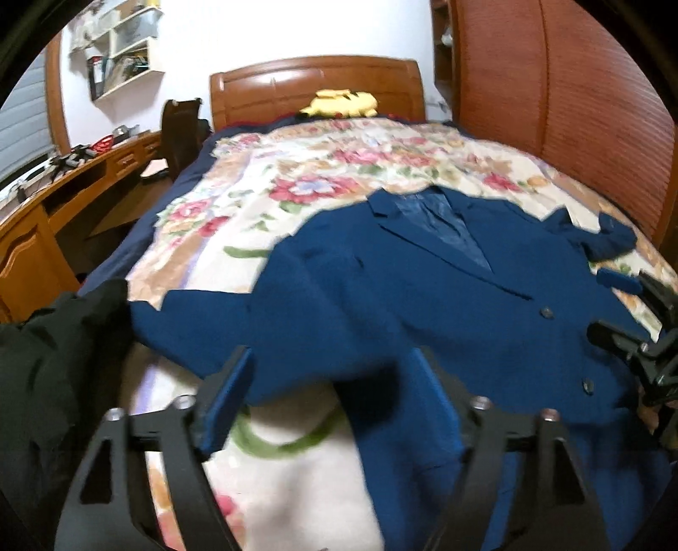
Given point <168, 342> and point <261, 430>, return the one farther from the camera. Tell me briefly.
Measured from the camera, the farther of point <168, 342> and point <261, 430> is point <168, 342>.
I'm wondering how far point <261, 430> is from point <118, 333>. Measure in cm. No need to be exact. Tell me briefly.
distance from point <118, 333> to point <261, 430> is roughly 17 cm
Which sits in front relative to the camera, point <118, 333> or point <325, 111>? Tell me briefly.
From the camera's viewpoint, the closer of point <118, 333> and point <325, 111> is point <118, 333>.
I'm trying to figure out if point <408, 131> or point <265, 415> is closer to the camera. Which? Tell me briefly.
Between point <408, 131> and point <265, 415>, the one that comes first in depth is point <265, 415>.
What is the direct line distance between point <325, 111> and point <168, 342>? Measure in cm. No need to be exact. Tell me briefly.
Point <325, 111> and point <168, 342> sit about 134 cm from each other.
